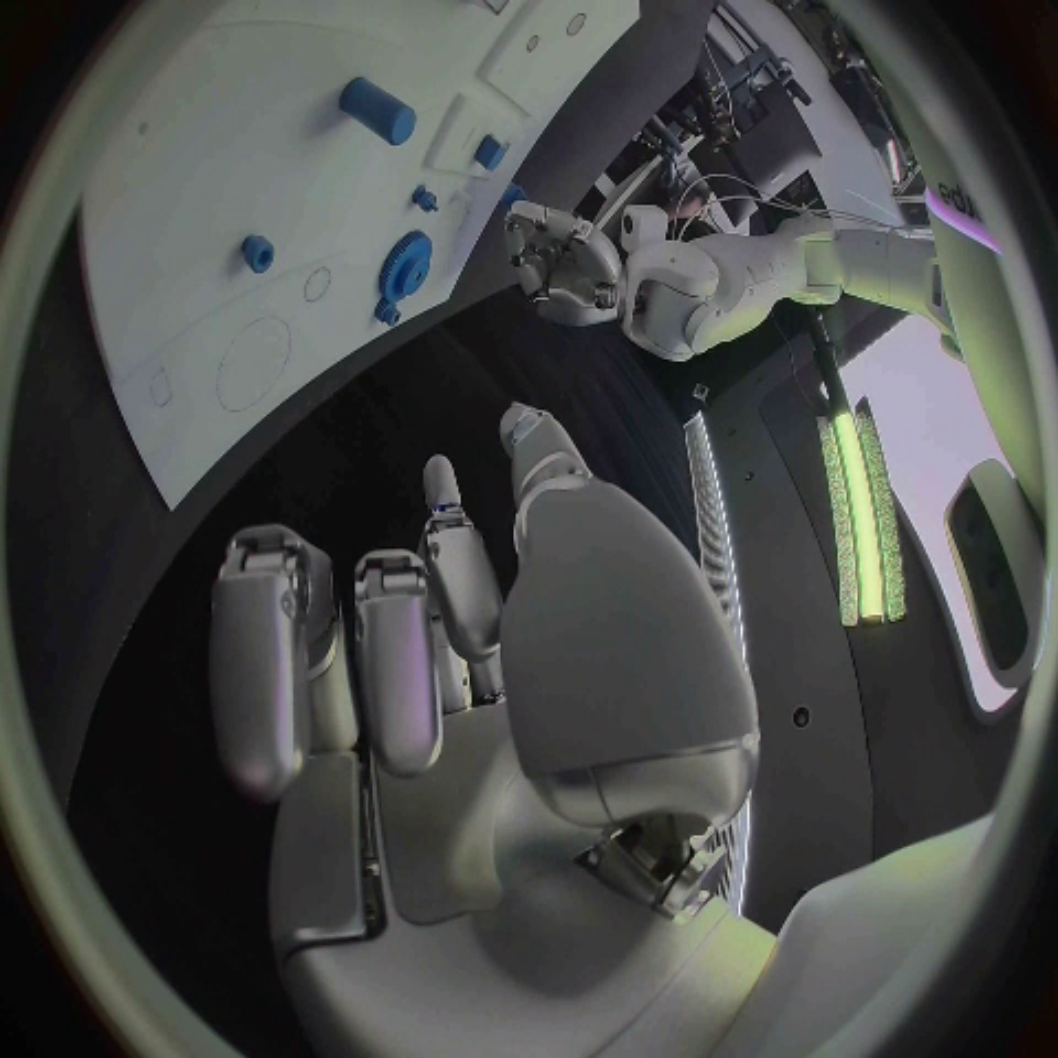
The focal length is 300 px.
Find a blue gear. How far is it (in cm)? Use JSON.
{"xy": [406, 270], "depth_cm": 21.8}
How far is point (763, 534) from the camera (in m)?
1.37
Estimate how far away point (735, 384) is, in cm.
217.2
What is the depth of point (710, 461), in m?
2.01
